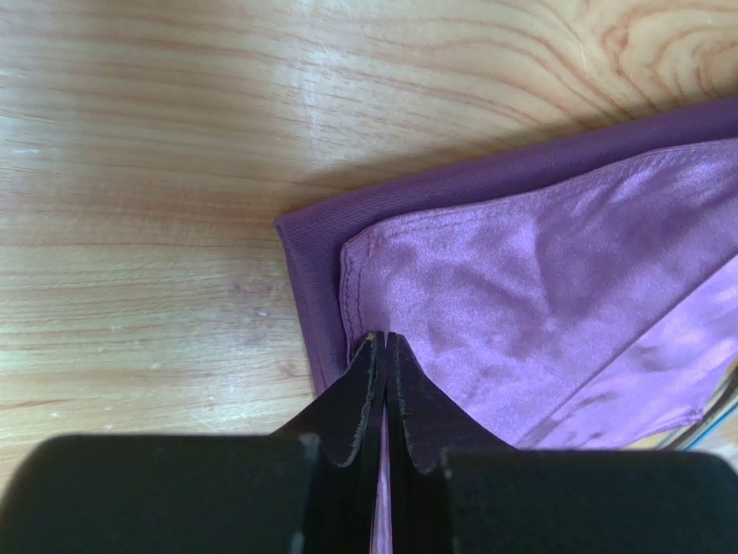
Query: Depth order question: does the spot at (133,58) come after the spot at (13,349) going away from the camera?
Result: no
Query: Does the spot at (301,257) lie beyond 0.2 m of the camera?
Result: no
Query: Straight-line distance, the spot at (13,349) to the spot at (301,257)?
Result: around 0.069 m
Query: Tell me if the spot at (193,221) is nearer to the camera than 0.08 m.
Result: no
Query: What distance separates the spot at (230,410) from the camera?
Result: around 0.157 m
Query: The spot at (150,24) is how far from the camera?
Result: around 0.085 m
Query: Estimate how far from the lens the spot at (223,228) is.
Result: around 0.116 m
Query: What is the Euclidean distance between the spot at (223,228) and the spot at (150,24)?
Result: around 0.044 m
